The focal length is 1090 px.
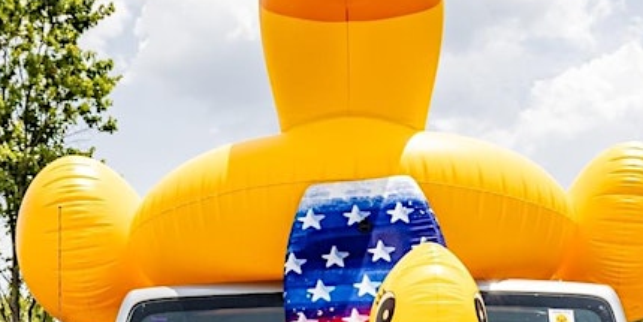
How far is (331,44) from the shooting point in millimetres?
4455

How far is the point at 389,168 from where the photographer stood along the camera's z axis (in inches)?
166

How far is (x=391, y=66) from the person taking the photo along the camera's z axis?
4.52 meters

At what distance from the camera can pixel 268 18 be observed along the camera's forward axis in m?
4.59

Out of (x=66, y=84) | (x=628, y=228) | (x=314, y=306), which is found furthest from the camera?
(x=66, y=84)

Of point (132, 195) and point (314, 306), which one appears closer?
point (314, 306)

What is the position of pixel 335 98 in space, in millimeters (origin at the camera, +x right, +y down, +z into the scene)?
(59, -257, 4499)

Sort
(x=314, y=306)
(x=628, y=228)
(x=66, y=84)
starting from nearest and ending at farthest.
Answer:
(x=314, y=306), (x=628, y=228), (x=66, y=84)

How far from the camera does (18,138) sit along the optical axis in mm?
16937

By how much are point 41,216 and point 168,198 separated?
737 millimetres

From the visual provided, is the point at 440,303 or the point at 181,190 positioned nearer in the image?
the point at 440,303

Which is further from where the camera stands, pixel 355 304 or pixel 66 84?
pixel 66 84

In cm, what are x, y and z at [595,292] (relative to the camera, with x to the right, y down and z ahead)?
(97, 46, 381)

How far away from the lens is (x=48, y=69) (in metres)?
17.3

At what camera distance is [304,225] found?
3.94 m

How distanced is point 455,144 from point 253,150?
81cm

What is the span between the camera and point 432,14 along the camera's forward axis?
462 centimetres

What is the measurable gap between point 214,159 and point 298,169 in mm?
392

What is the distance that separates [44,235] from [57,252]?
116 mm

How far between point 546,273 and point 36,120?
45.4ft

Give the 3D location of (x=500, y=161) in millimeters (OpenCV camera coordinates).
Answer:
(721, 0, 4387)

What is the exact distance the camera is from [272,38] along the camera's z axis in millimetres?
4598

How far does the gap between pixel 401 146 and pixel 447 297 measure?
74.4 inches
